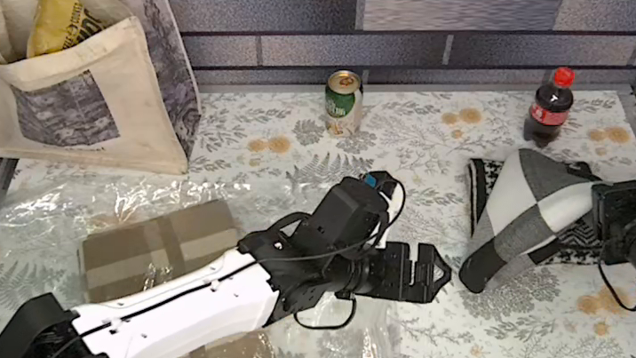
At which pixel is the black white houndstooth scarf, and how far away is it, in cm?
(576, 250), 98.5 cm
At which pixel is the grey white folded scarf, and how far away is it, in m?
(537, 201), 0.894 m
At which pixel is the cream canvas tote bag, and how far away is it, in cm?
(127, 98), 101.1 cm
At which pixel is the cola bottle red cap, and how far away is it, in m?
(548, 116), 1.077 m
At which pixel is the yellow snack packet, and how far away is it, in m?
(61, 22), 0.996 m
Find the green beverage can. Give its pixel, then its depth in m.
(344, 90), 1.085 m
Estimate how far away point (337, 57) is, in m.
1.231
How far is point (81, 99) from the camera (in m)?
0.971
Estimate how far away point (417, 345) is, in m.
0.918
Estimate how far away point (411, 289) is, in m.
0.723
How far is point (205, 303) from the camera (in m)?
0.538
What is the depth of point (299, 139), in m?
1.160
